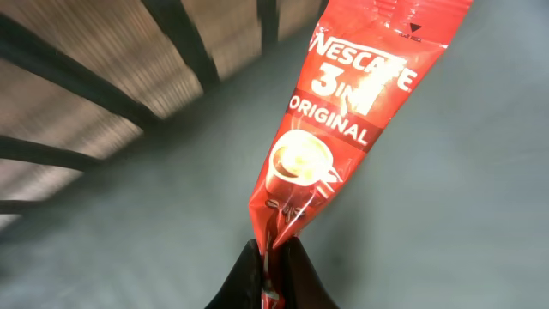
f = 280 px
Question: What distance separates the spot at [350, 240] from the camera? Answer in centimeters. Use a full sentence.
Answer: From the look of it, the spot at [350, 240] is 15.6 centimeters from the camera.

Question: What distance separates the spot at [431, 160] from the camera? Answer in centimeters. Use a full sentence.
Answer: From the look of it, the spot at [431, 160] is 15.9 centimeters from the camera.

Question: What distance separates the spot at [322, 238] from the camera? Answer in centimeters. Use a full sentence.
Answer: From the look of it, the spot at [322, 238] is 15.6 centimeters from the camera.

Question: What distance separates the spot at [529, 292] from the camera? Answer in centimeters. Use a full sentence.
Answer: From the look of it, the spot at [529, 292] is 15.6 centimeters from the camera.

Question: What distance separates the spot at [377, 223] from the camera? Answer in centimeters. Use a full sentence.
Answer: From the look of it, the spot at [377, 223] is 15.7 centimeters from the camera.

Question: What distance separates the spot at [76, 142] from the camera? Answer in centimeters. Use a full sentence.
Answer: From the look of it, the spot at [76, 142] is 11.6 centimeters from the camera.

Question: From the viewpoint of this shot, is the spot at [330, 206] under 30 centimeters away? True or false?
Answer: true

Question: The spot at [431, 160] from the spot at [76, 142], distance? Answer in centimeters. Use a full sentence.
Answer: The vector from the spot at [431, 160] to the spot at [76, 142] has a length of 17.9 centimeters.

